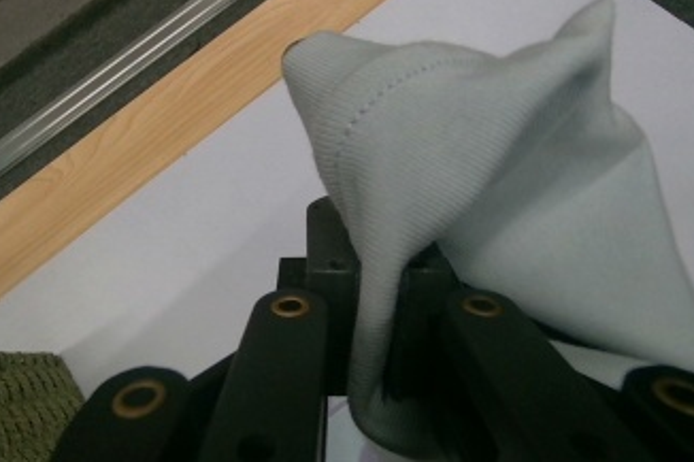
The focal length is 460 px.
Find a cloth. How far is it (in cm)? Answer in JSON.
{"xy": [482, 154], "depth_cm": 7.5}
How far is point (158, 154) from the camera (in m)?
0.44
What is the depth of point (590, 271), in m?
0.09
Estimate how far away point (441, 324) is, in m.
0.07
